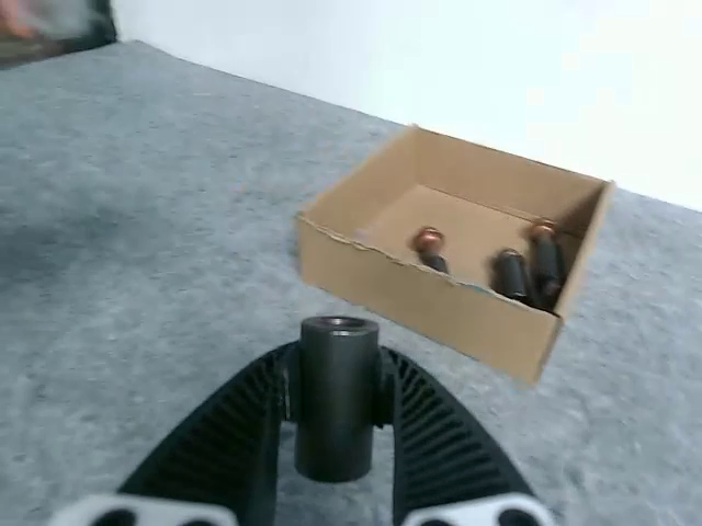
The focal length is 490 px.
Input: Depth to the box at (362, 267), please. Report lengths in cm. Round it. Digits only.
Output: 27
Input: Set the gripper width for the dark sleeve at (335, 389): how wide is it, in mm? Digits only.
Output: 23
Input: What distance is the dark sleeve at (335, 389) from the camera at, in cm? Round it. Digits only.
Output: 11
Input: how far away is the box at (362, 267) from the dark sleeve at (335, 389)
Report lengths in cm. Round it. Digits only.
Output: 16
